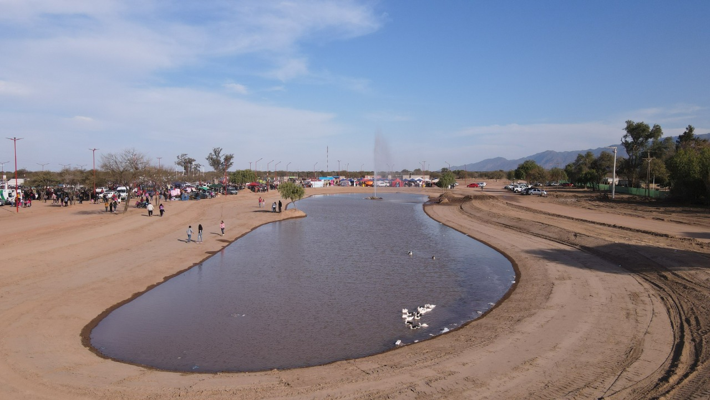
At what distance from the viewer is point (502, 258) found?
27.5 meters

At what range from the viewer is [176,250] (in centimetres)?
2695

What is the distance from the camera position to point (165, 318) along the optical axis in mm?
16125

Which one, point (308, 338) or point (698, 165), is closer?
point (308, 338)

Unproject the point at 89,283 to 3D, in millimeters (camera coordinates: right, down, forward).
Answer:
(-11558, 3628, 18703)

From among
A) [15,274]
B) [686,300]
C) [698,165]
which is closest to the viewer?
[686,300]

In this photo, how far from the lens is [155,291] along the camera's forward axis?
1955 centimetres

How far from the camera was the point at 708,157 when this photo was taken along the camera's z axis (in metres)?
42.6

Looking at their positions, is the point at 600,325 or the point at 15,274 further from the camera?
the point at 15,274

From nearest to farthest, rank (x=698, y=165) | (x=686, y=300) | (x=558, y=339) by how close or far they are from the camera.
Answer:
(x=558, y=339) < (x=686, y=300) < (x=698, y=165)

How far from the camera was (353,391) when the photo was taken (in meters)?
9.55

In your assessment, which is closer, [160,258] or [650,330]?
[650,330]

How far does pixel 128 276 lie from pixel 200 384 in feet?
41.6

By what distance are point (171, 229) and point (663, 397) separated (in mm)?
33407

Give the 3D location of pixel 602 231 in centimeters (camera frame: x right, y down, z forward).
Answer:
(1785, 226, 3102)

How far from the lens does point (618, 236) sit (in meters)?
28.2

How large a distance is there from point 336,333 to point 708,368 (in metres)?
9.86

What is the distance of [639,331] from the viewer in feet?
41.5

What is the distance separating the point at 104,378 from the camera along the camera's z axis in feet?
34.0

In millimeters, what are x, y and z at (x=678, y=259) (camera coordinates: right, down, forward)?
(15181, 2797, 20188)

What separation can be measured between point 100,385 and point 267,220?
3604 centimetres

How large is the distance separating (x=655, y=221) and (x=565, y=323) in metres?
28.5

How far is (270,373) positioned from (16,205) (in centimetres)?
4168
